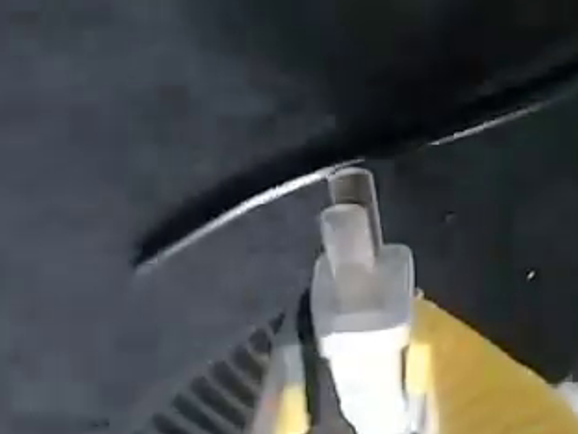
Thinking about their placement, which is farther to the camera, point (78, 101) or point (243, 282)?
point (243, 282)

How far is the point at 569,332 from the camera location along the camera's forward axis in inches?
7.69

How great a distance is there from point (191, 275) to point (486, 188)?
5.6 centimetres

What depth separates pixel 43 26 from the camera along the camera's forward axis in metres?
0.11

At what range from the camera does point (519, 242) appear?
0.16 meters

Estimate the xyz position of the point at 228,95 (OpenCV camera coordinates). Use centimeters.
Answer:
(-0.9, -1.8, 12.3)

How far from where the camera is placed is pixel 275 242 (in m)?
0.15

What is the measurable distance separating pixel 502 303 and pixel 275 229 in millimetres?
60

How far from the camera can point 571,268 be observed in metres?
0.17

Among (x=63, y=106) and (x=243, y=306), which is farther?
(x=243, y=306)

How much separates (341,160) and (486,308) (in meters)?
0.06

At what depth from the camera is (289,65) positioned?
119mm

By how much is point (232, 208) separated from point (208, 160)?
0.54 inches

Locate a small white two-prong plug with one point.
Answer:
(360, 318)

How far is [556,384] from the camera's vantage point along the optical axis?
21.8 cm

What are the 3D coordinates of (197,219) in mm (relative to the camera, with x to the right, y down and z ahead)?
(-16, 0, 146)

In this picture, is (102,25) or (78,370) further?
(78,370)

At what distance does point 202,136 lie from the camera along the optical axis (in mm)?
129
